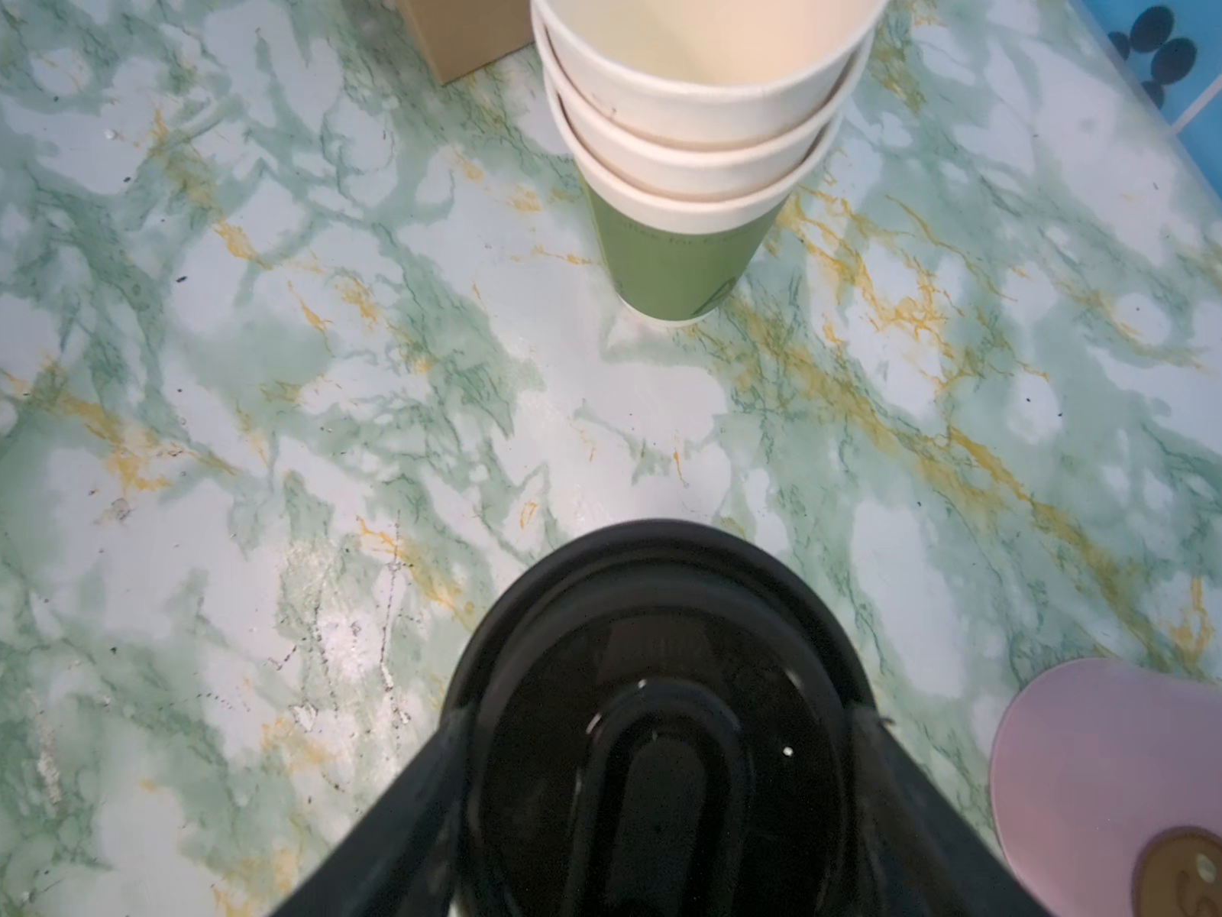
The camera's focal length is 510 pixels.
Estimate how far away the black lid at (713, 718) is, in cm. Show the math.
Actual size ≈ 6.4 cm
Edges: (476, 718), (846, 718)
Size in pixels = 846 − 476 = 370 px
Distance = focal length × actual size / size in pixels = 510 × 6.4 / 370 = 8.8 cm
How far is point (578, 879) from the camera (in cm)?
8.4
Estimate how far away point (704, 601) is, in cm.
9.4
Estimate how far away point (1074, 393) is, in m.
0.252
